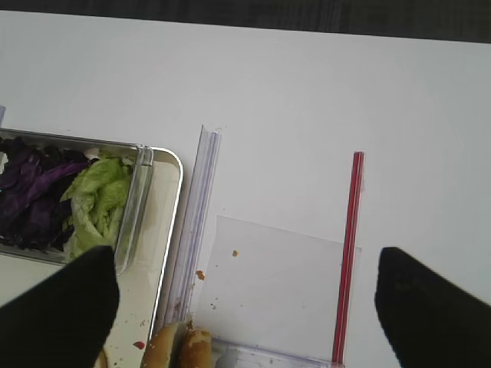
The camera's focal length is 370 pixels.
Does the red strip lie left or right of the jaws? Reply in plain English.
Answer:
Relative to the gripper, the red strip is on the right.
What's the camera's distance to the red strip? Reply in plain English.
Answer:
The red strip is at a depth of 40.6 cm.
